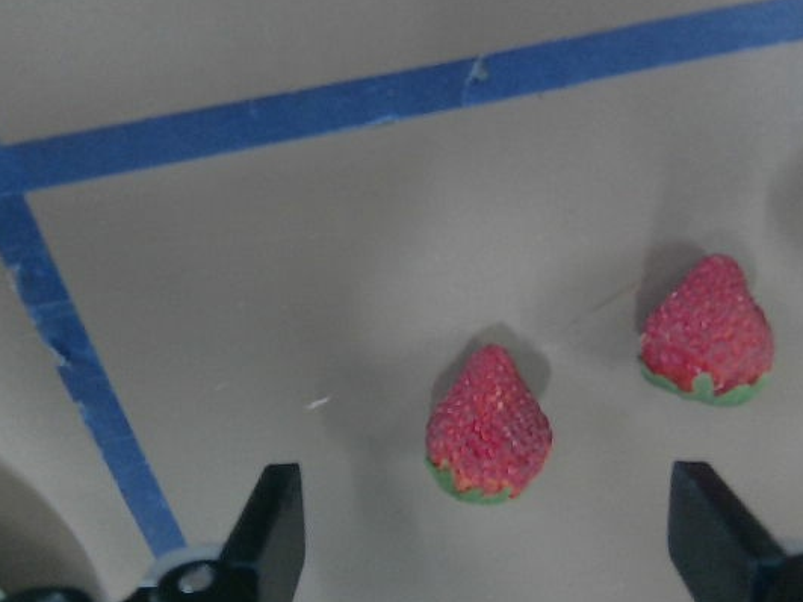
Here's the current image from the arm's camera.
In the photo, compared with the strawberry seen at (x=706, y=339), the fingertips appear lower.
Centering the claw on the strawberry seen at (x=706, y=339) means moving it 5.1 centimeters right and 3.2 centimeters up.
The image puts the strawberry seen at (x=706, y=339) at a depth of 16.3 centimeters.
